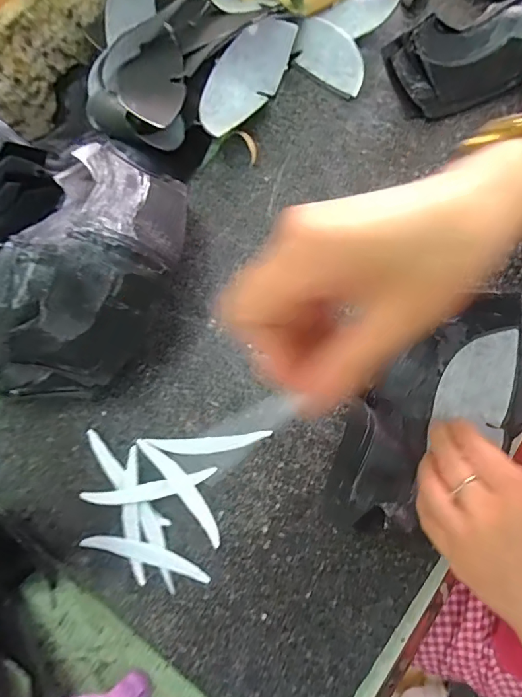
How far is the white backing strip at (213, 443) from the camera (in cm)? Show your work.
Edge pixels: (137, 443), (271, 433)
Actual size ~ 9.8 cm
Size in pixels = sqrt((271 - 137)**2 + (443 - 433)**2) = 134 px
Focal length ~ 440 px
Distance from the camera = focal length * actual size / size in pixels = 440 * 9.8 / 134 = 32.2 cm
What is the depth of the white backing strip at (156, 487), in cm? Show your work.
Edge pixels: (80, 499), (214, 474)
Actual size ~ 9.6 cm
Size in pixels = sqrt((214 - 80)**2 + (499 - 474)**2) = 136 px
Distance from the camera = focal length * actual size / size in pixels = 440 * 9.6 / 136 = 31.1 cm
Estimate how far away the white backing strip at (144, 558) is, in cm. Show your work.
Edge pixels: (81, 540), (210, 578)
Actual size ~ 9.3 cm
Size in pixels = sqrt((210 - 81)**2 + (578 - 540)**2) = 134 px
Distance from the camera = focal length * actual size / size in pixels = 440 * 9.3 / 134 = 30.5 cm
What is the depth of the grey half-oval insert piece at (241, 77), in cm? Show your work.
Edge pixels: (275, 16), (214, 138)
Actual size ~ 12.0 cm
Size in pixels = sqrt((275 - 214)**2 + (138 - 16)**2) = 136 px
Distance from the camera = focal length * actual size / size in pixels = 440 * 12.0 / 136 = 38.8 cm
